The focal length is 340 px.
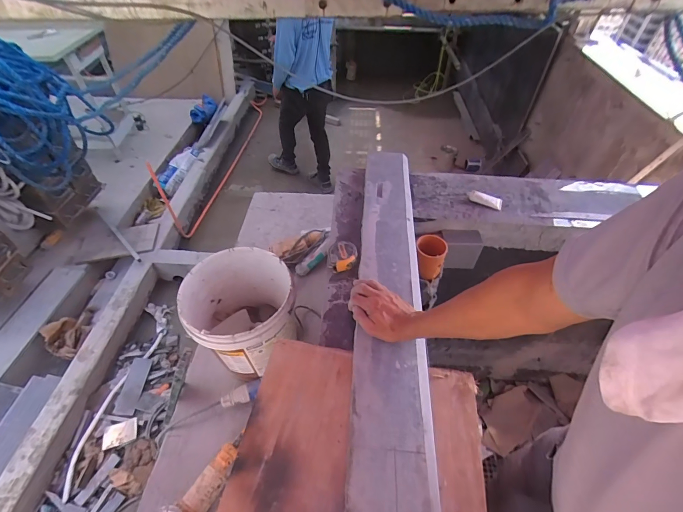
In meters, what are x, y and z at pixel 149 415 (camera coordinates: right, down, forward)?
(-0.986, 0.820, 1.731)

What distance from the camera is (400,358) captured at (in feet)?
2.100

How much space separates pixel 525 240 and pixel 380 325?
2.241 ft

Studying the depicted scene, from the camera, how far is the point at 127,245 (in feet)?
7.435

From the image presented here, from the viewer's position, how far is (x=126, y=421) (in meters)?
1.694

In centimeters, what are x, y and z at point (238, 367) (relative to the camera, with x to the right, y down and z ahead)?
(-29.8, 32.4, 98.2)

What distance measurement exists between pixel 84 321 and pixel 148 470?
1035 millimetres

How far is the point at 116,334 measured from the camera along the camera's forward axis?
77.32 inches

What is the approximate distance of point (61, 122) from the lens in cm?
189.6

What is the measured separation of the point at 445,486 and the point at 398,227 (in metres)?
0.579

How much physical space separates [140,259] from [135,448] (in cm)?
113.5

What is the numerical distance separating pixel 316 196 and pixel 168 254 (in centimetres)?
123.5

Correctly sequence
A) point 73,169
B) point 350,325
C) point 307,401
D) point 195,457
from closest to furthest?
point 307,401
point 350,325
point 195,457
point 73,169

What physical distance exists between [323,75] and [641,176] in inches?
80.53

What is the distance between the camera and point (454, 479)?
1.700 ft

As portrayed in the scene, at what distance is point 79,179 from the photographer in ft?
7.552

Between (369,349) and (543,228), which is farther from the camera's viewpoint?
(543,228)

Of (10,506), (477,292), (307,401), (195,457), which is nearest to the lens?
(477,292)

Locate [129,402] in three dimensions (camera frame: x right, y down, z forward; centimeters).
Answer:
(-110.6, 76.5, 176.5)

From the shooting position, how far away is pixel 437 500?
0.491m

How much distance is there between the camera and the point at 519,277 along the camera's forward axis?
1.348ft

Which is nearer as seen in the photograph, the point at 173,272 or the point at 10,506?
the point at 10,506

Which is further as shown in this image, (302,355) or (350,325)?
(350,325)
